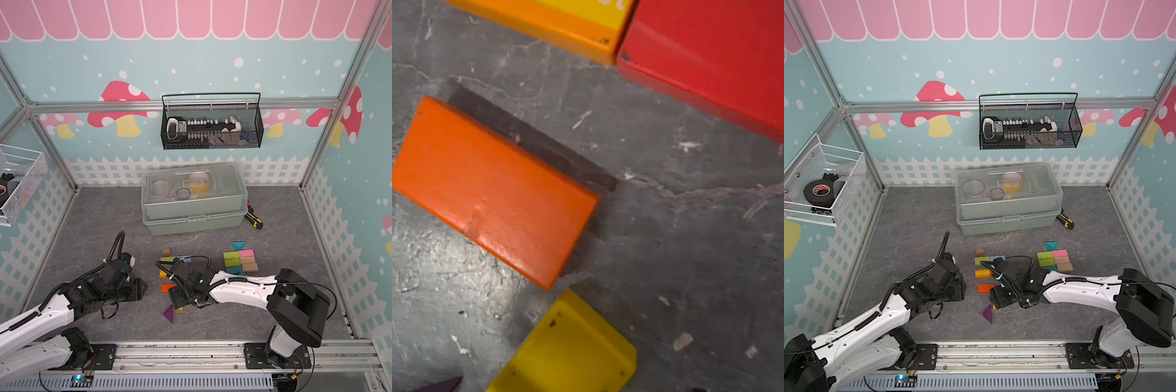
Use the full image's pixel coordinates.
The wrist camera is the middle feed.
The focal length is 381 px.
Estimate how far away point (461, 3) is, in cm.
11.3
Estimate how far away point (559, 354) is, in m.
0.109
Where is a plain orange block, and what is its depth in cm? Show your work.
Location: (492, 191)
Opposite edges: (404, 140), (574, 244)
Size in the image = sqrt((574 - 404)**2 + (244 - 140)**2) = 199 px
True size ~ 5.9 cm
Distance from the camera = focal length * true size / size in the image = 381 * 5.9 / 199 = 11.3 cm
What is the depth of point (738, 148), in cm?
10.7
